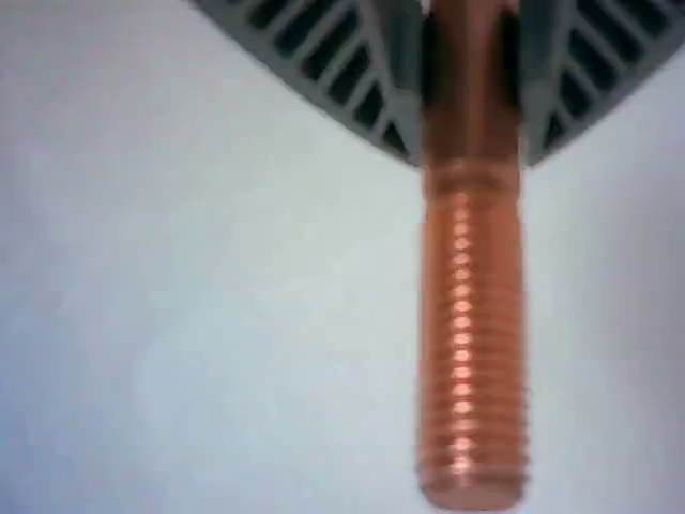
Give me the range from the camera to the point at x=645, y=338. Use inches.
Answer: Estimated at 7.1 in.
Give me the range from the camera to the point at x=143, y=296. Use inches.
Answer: Estimated at 7.3 in.
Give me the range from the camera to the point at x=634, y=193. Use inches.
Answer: Estimated at 6.3 in.
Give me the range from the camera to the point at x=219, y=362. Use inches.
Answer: Estimated at 7.7 in.
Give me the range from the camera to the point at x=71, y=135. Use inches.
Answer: Estimated at 6.4 in.
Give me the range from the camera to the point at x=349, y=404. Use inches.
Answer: Estimated at 7.9 in.
